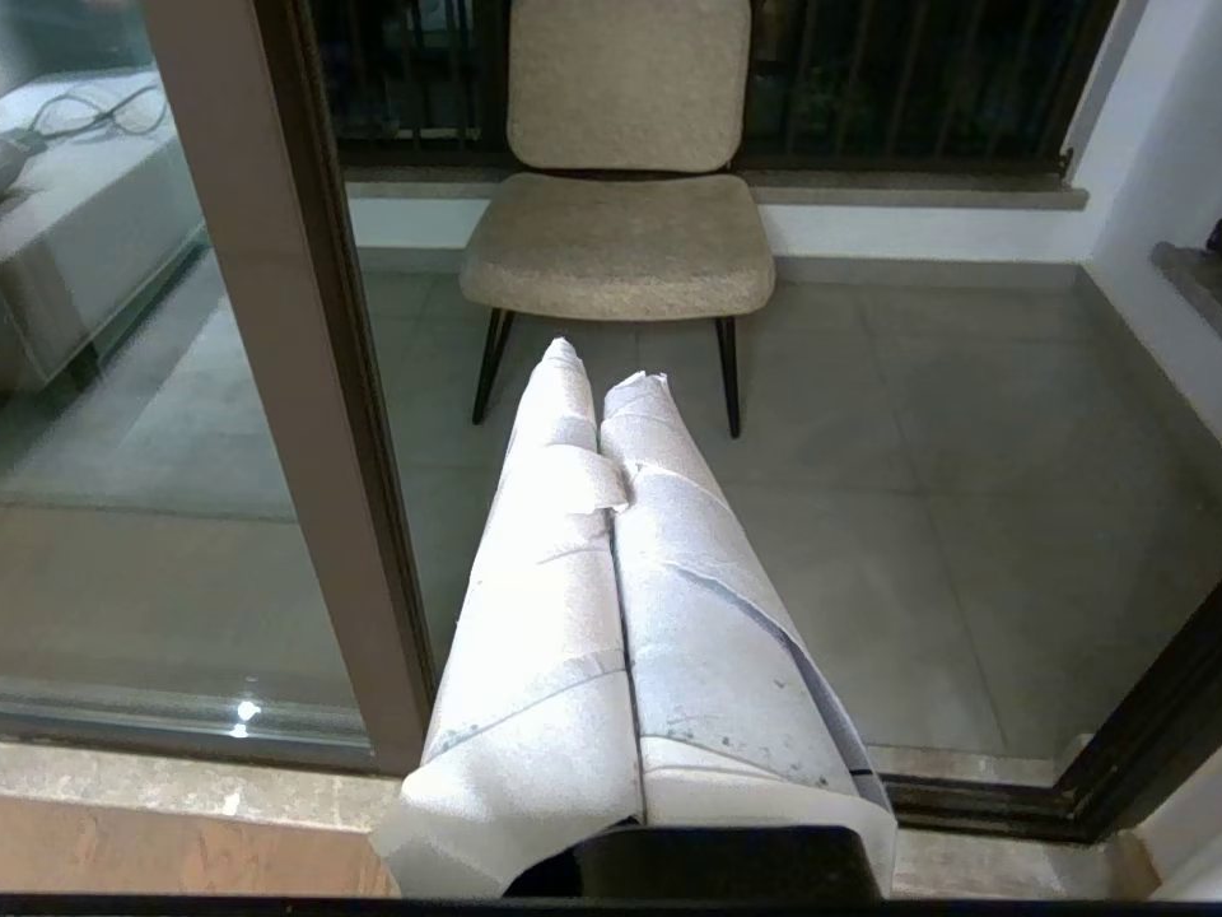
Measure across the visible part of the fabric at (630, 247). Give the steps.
Real size: about 63.3 cm
Endpoints: (469, 245), (769, 249)
Size in pixels = sqrt((769 - 469)^2 + (249 - 245)^2) = 300 px
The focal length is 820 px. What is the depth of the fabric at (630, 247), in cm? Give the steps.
Distance from the camera = focal length * real size / size in pixels = 820 * 63.3 / 300 = 173.0 cm
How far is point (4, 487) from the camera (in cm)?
90.6
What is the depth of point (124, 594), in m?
1.036
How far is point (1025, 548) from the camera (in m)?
1.598
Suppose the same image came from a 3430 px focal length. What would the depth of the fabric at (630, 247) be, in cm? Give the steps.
Distance from the camera = focal length * real size / size in pixels = 3430 * 63.3 / 300 = 723.7 cm
